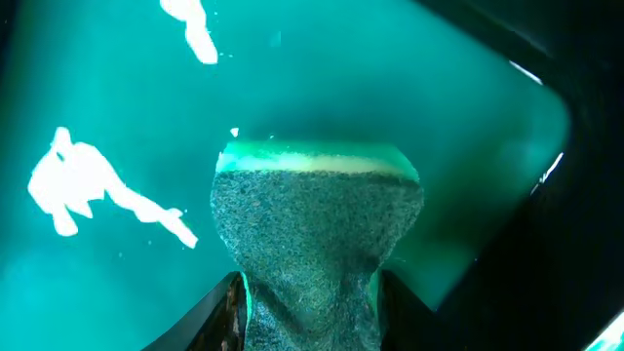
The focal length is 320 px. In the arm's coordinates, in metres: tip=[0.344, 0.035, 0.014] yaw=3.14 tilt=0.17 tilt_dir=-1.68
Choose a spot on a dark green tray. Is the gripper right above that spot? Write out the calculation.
Dark green tray: pixel (409, 79)
Spot straight below the gripper: (310, 288)
Error right in the image: about 0.032 m
Error up in the image: about 0.061 m
Image right, in the arm's axes = (cos(yaw), sin(yaw)) = (cos(3.14), sin(3.14)) = (-1.000, 0.002)
Image up, in the arm's axes = (-sin(yaw), cos(yaw)) = (-0.002, -1.000)
Move = error right * image right + error up * image up = 0.032 * (-1.000, 0.002) + 0.061 * (-0.002, -1.000) = (-0.032, -0.061) m
Target = tip + move = (0.344, 0.035) + (-0.032, -0.061) = (0.312, -0.026) m
Length of the move = sqrt((-0.032)^2 + (-0.061)^2) = 0.069 m
Lined up (within 0.02 m)? 0.069 >= 0.02, so no
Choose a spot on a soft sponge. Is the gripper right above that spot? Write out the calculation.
Soft sponge: pixel (318, 224)
Spot straight below the gripper: (310, 288)
Error right in the image: about 0.002 m
Error up in the image: about 0.024 m
Image right, in the arm's axes = (cos(yaw), sin(yaw)) = (cos(3.14), sin(3.14)) = (-1.000, 0.002)
Image up, in the arm's axes = (-sin(yaw), cos(yaw)) = (-0.002, -1.000)
Move = error right * image right + error up * image up = 0.002 * (-1.000, 0.002) + 0.024 * (-0.002, -1.000) = (-0.002, -0.024) m
Target = tip + move = (0.344, 0.035) + (-0.002, -0.024) = (0.342, 0.011) m
Length of the move = sqrt((-0.002)^2 + (-0.024)^2) = 0.024 m
Lined up (within 0.02 m)? 0.024 >= 0.02, so no
